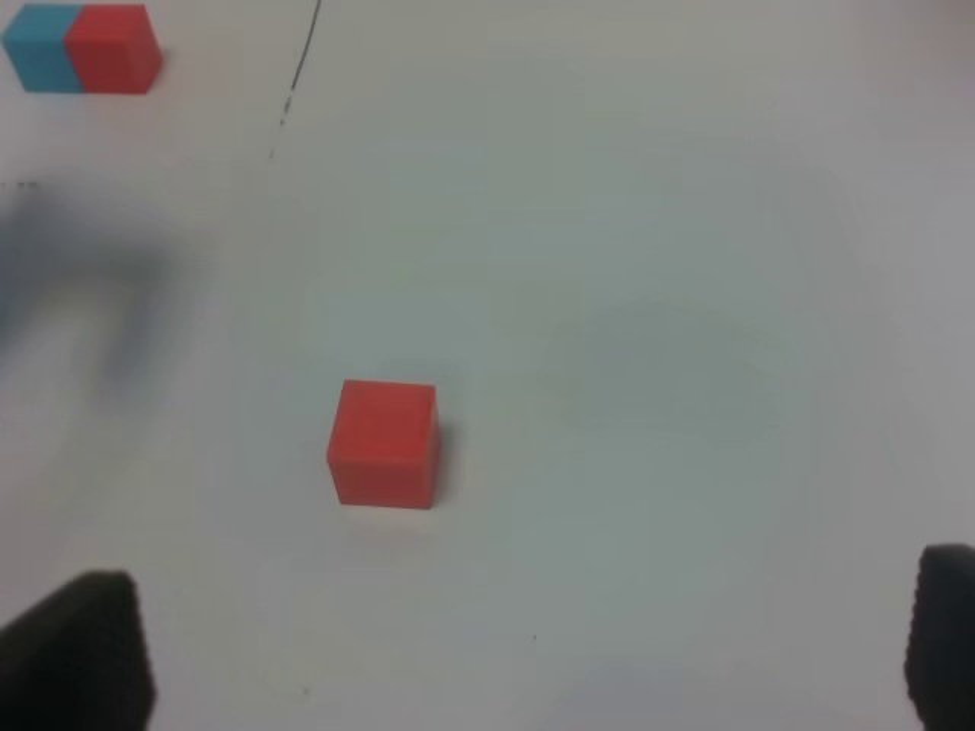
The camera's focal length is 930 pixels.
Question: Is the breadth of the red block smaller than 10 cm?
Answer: Yes.

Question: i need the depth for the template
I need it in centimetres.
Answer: 50.9

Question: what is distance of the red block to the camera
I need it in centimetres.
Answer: 33.5

